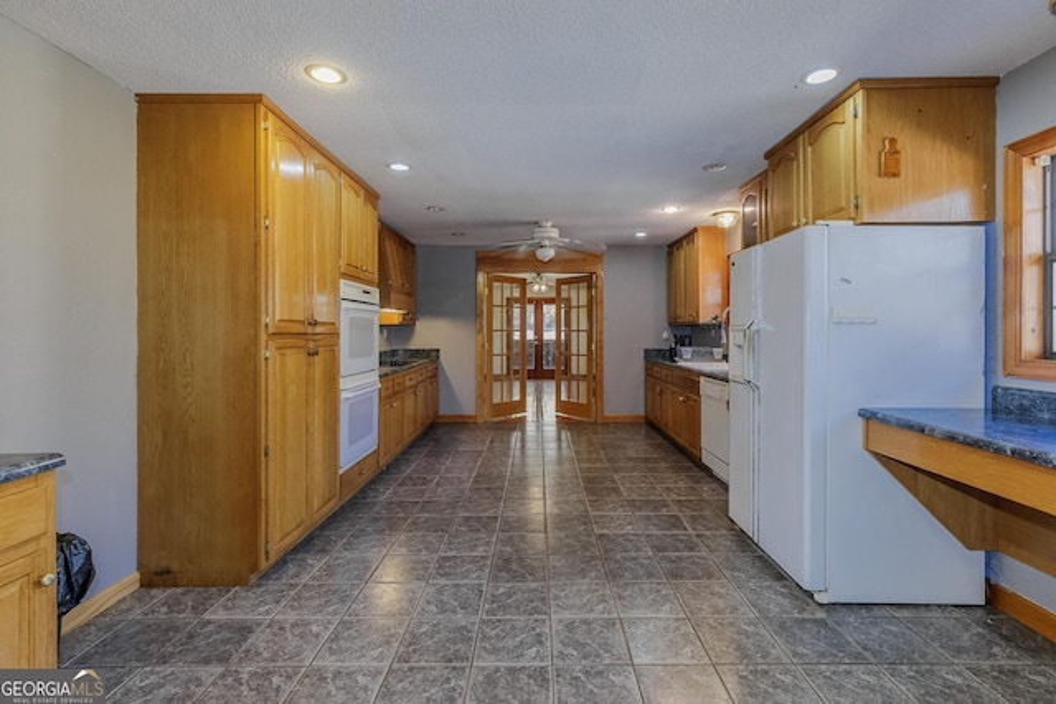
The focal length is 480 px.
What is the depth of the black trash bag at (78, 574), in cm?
173.5
